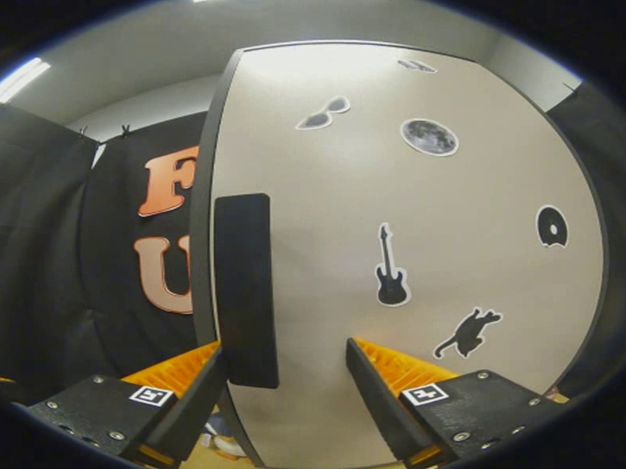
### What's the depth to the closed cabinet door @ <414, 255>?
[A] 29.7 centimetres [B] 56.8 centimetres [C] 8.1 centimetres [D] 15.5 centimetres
[D]

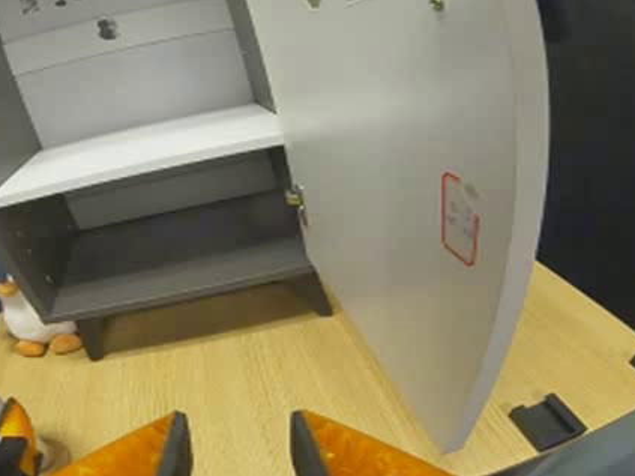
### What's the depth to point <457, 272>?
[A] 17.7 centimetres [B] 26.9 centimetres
[B]

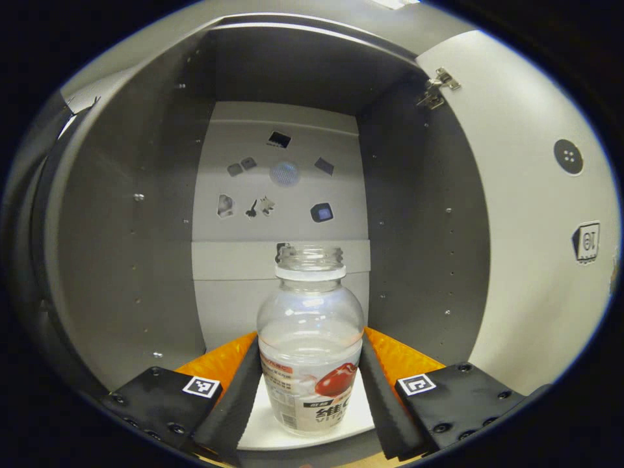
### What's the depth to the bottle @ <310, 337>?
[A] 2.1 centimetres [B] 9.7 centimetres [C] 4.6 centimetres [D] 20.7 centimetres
[B]

